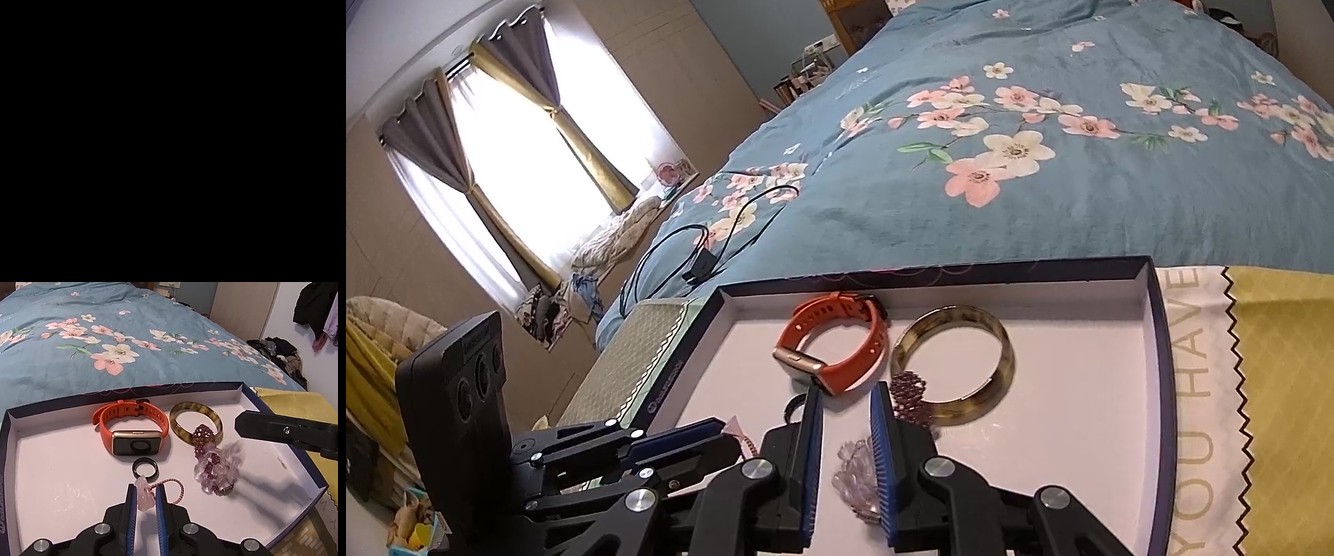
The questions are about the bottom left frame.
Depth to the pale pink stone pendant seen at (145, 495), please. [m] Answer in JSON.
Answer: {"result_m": 0.127}
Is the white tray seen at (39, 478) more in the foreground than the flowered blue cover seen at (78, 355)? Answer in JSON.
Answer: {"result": true}
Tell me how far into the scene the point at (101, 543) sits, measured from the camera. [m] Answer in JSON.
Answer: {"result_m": 0.065}
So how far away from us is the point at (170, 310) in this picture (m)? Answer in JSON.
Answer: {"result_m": 1.094}
